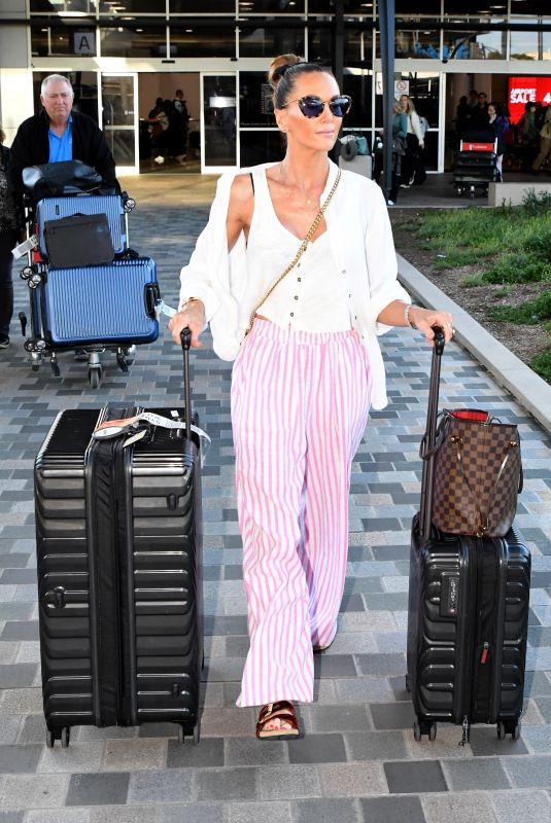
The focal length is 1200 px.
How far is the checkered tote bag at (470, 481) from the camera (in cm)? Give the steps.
Edges: (475, 409), (475, 536)
Real size ~ 36.8 cm
Size in the image = 536 - 409 = 127 px
Depth = focal length * real size / size in the image = 1200 * 36.8 / 127 = 347.7 cm
